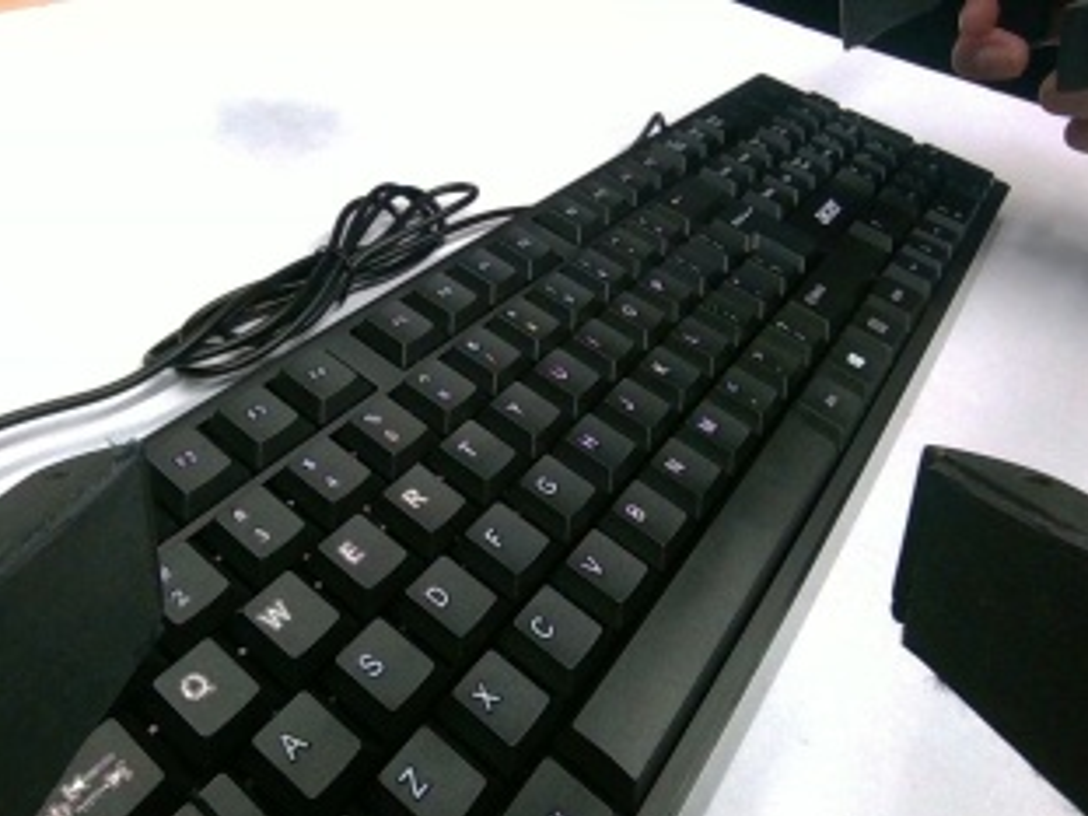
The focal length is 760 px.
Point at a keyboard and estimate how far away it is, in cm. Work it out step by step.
Location: (502, 502)
Opposite edges: (254, 375), (768, 639)
Span in the image = √((768 - 254)² + (639 - 375)²) = 578 px
True span ≈ 12.9 cm
Depth = focal length × true span / span in the image = 760 × 12.9 / 578 = 17.0 cm
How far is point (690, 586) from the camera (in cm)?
16.1
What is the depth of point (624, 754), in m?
0.134
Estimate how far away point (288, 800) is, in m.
0.121
